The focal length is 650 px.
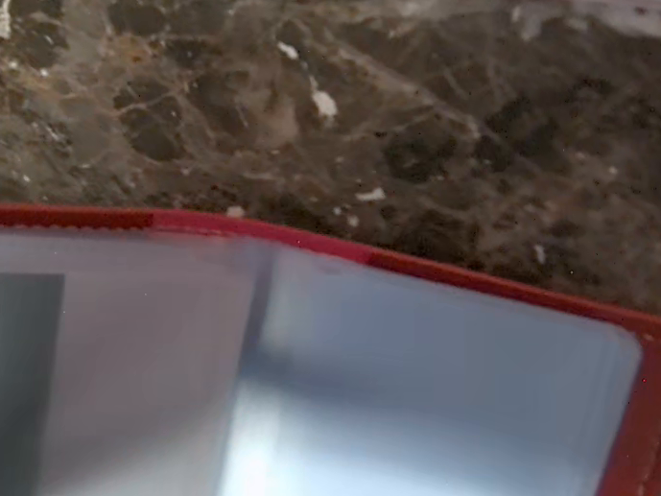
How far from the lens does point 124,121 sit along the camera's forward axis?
5.49 inches

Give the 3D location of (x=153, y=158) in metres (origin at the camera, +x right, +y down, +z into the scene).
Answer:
(-0.040, -0.019, 0.140)

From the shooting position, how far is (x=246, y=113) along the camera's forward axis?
0.136m

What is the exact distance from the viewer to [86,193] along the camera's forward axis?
143 mm

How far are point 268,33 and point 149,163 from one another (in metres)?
0.038

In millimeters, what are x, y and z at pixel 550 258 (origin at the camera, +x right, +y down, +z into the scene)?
(39, 1, 135)

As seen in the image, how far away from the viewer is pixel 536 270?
136mm

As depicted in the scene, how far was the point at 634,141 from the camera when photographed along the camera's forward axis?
5.12 inches

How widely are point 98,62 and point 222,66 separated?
0.030 m

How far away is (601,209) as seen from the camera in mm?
133

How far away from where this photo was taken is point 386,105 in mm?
133

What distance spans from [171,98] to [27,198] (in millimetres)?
44

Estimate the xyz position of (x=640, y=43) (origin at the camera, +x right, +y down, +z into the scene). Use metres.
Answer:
(0.052, -0.034, 0.127)

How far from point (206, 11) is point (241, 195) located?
38 mm

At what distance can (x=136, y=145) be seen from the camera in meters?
0.140

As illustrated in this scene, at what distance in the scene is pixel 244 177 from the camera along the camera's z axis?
5.46 inches
